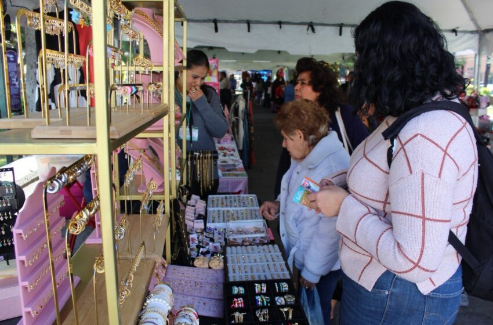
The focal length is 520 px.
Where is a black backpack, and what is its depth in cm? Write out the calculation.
Location: (479, 212)
Edge pixels: (434, 102), (491, 299)
Span in pixels = sqrt((491 - 434)^2 + (299 - 102)^2) = 205 px
Actual span: about 48.9 cm
Depth = focal length * actual span / span in pixels = 520 * 48.9 / 205 = 124.0 cm
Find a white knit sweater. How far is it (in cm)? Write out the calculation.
Location: (408, 201)
Edge pixels: (370, 288), (446, 111)
Span in pixels = sqrt((446 - 370)^2 + (288 - 111)^2) = 193 px
Actual span: about 41.4 cm
Depth = focal length * actual span / span in pixels = 520 * 41.4 / 193 = 111.5 cm
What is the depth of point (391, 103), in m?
1.21
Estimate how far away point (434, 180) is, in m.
1.06
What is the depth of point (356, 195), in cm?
125.7
